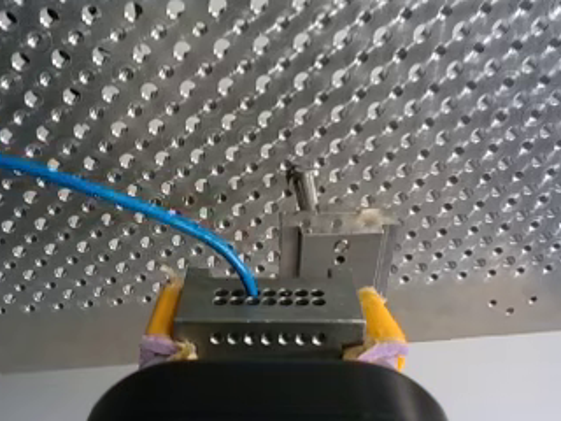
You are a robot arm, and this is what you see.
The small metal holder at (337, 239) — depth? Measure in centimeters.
~19.6 centimeters.
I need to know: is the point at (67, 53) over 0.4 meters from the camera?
No.
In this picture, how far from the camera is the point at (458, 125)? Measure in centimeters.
~30.3 centimeters.
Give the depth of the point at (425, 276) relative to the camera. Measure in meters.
~0.370 meters.
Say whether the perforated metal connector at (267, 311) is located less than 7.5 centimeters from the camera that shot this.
No.
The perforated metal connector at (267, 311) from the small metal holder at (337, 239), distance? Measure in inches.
~3.3 inches.
